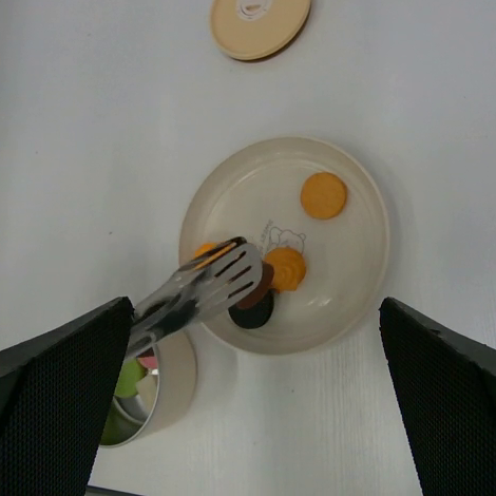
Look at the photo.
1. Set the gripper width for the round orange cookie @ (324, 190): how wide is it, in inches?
1.6 inches
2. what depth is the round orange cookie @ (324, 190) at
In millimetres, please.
366 millimetres
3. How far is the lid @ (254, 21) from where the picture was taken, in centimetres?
43.3 centimetres
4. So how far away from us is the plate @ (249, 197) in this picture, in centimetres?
40.4 centimetres
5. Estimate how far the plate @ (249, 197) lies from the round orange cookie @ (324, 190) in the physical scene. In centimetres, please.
7.7 centimetres
